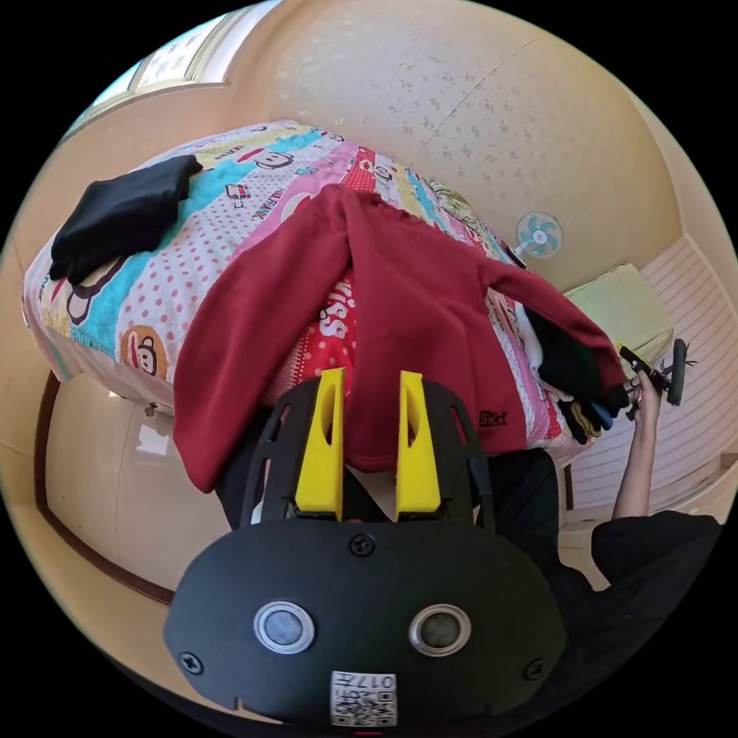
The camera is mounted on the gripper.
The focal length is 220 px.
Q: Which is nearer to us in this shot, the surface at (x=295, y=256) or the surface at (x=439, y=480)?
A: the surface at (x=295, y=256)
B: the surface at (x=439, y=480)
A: B: the surface at (x=439, y=480)
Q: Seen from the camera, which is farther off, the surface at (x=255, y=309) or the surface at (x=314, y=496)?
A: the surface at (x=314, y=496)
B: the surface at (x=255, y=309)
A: B: the surface at (x=255, y=309)
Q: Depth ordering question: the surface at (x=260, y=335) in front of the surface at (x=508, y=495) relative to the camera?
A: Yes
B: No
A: A: Yes
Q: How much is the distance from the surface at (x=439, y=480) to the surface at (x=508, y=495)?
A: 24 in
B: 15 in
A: A: 24 in
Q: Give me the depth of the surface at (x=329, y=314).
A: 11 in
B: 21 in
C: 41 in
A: A: 11 in
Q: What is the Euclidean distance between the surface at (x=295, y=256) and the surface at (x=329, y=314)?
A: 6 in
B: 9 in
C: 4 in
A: C: 4 in
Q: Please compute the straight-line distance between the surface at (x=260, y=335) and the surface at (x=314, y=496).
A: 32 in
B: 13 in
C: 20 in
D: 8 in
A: D: 8 in
